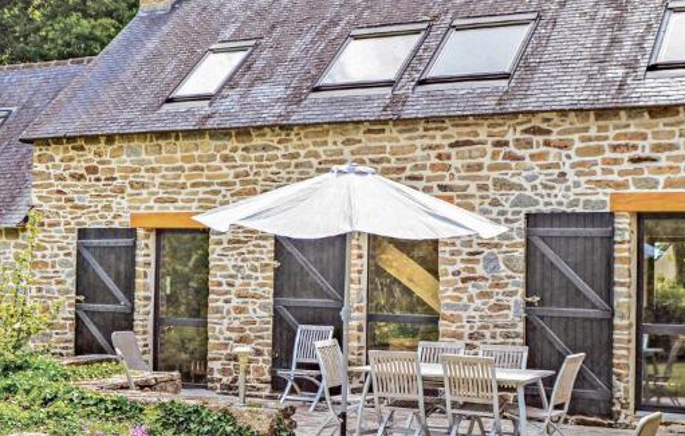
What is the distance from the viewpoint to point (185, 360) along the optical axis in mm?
13752

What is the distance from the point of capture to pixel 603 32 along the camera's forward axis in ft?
40.5

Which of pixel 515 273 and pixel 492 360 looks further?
pixel 515 273

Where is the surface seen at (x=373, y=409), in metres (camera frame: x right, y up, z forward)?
(0.35, -2.22, 12.09)

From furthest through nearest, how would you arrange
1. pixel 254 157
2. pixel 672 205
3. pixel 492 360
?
pixel 254 157 > pixel 672 205 > pixel 492 360

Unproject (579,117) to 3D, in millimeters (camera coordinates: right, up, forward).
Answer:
(2570, 1088, 11584)

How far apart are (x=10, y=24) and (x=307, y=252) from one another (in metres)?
11.4

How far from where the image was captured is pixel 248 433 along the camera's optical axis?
7.62 meters

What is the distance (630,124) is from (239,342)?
5.43 meters

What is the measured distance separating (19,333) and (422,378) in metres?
4.76

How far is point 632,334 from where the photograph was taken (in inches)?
446

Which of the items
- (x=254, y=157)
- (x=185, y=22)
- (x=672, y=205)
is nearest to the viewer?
(x=672, y=205)

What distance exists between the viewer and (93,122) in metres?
14.3

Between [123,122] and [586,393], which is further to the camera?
[123,122]

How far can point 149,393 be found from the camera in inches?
374

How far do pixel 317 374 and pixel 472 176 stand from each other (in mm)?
3054

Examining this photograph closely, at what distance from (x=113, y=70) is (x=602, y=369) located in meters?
8.29

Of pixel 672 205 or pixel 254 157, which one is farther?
pixel 254 157

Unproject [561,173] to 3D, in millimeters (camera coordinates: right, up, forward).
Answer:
(2383, 480, 11636)

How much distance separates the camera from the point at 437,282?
12.4 meters

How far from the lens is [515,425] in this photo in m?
9.86

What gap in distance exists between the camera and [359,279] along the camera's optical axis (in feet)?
41.8

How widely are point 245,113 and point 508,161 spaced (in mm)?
3454
